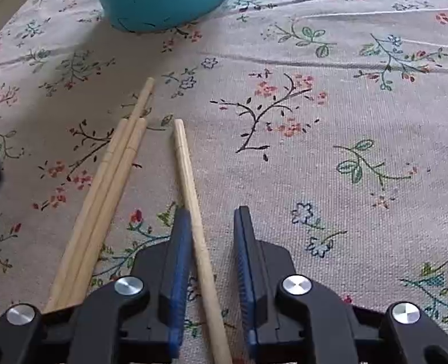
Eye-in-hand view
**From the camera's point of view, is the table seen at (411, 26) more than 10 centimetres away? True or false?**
True.

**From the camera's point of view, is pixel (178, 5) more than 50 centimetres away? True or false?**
False.

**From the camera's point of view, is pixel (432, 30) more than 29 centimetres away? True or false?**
False.

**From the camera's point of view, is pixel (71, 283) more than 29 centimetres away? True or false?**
False.

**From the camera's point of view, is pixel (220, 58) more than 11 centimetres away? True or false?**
True.

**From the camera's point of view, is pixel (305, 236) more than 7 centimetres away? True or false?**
True.

